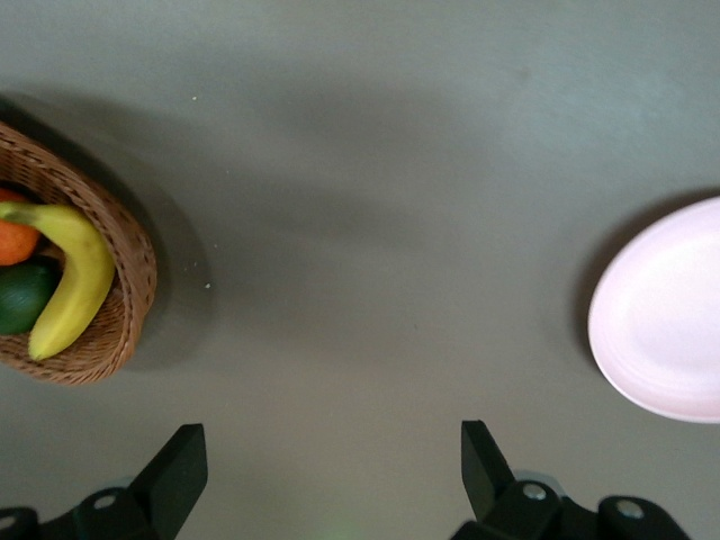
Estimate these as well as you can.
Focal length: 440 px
- If a perception system reported the banana's side relative to the gripper in the camera view without error, which side would it report, right or left?
- left
- If the gripper moved sideways into the banana, which side of the gripper, right or left, would lead into the contact, as the camera sees it?
- left
